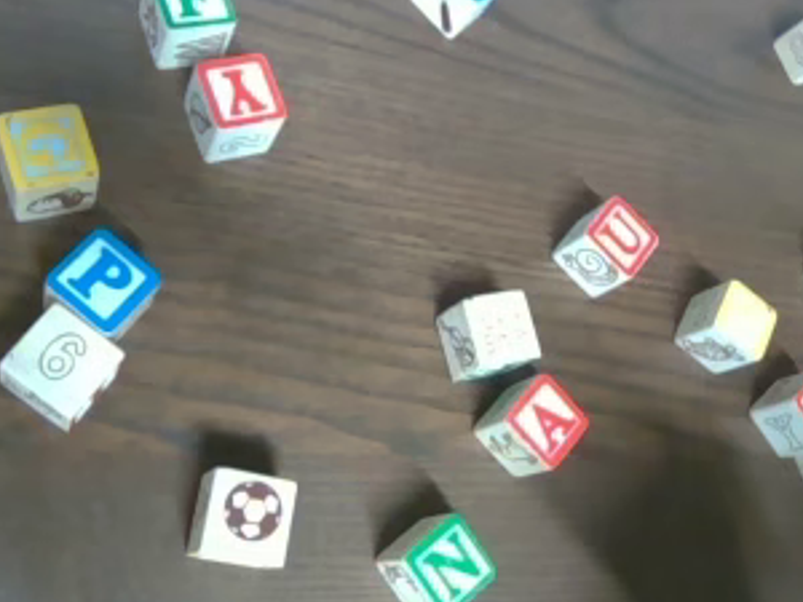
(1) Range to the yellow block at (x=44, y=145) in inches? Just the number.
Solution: 12.3
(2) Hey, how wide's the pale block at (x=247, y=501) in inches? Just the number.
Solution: 1.3
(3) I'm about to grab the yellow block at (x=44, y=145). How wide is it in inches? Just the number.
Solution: 1.2
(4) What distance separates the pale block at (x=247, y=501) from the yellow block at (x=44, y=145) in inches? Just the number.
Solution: 5.8
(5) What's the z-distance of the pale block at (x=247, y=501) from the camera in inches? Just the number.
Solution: 12.0
